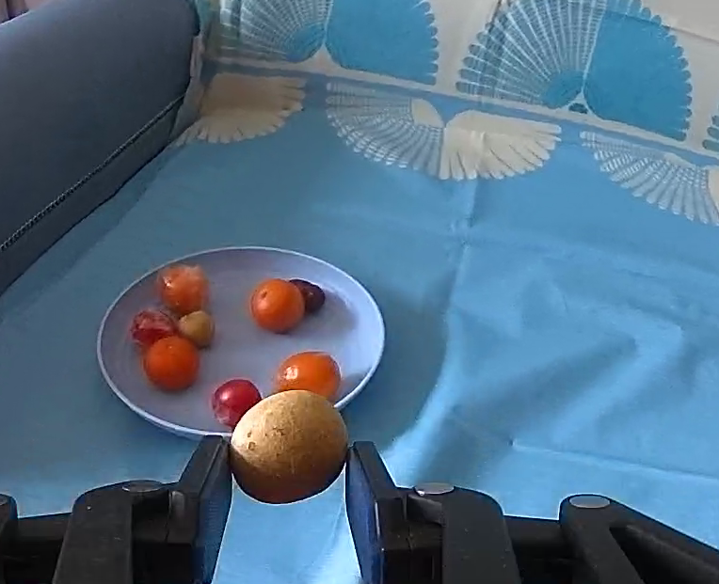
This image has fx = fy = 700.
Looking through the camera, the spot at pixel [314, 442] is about 13.0 centimetres away.
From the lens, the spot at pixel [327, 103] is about 80.9 centimetres away.
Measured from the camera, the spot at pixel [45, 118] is 56.7 centimetres away.
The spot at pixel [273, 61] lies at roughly 80.8 centimetres from the camera.
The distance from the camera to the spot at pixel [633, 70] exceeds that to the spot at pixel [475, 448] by 30.7 centimetres.
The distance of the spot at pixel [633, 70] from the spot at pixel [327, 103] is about 36.1 centimetres.
